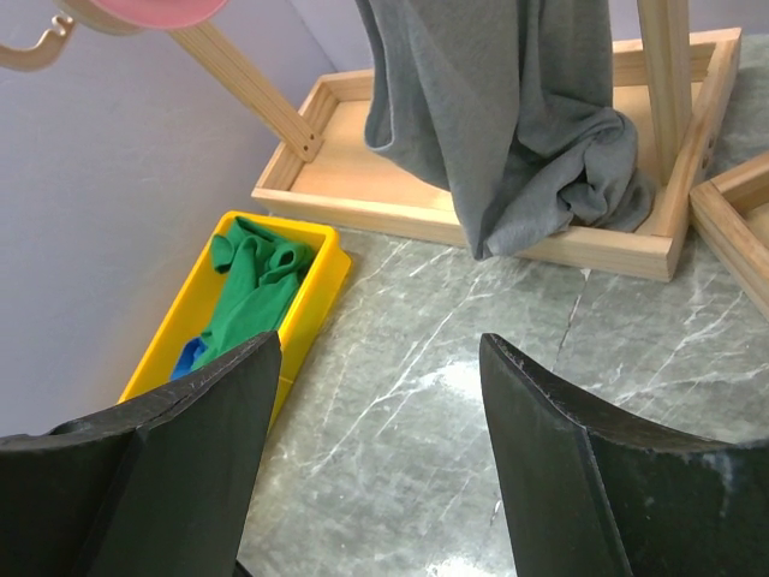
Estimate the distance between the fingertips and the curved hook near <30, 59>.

The gap is 41.8 centimeters.

